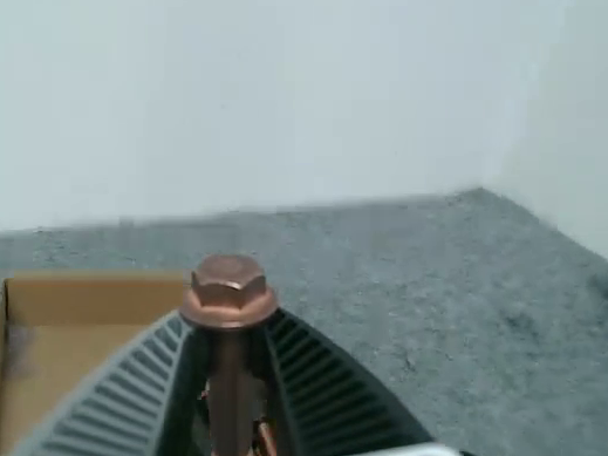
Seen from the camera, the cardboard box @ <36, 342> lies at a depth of 32.0 cm.
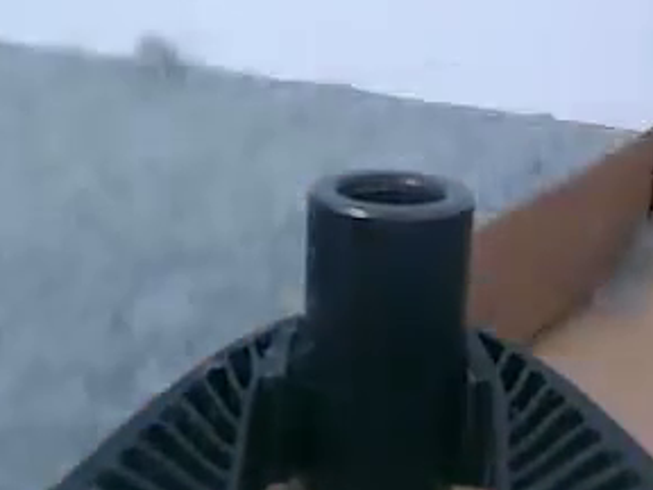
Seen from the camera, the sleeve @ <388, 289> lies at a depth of 11.2 cm.
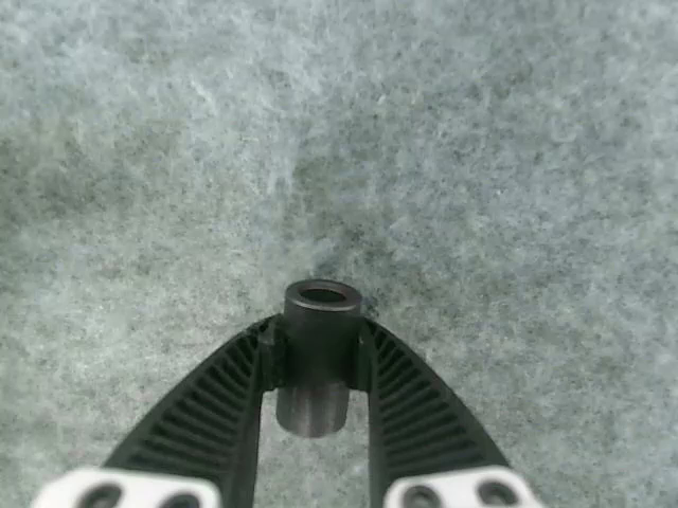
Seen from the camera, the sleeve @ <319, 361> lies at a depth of 11.3 cm.
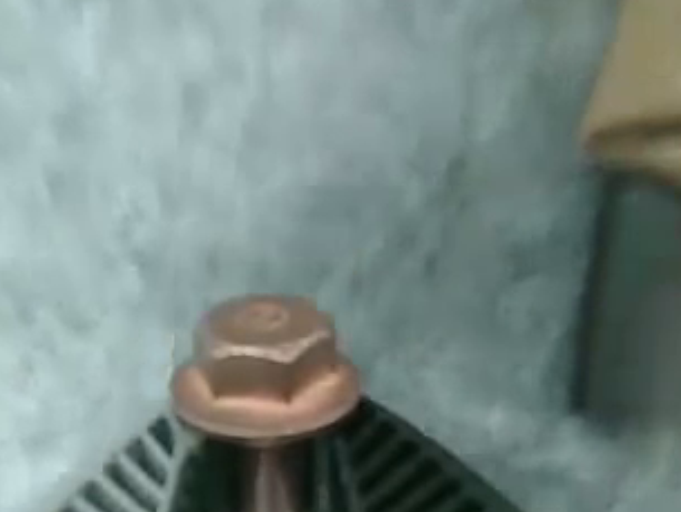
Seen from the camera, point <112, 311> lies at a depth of 14.1 cm.
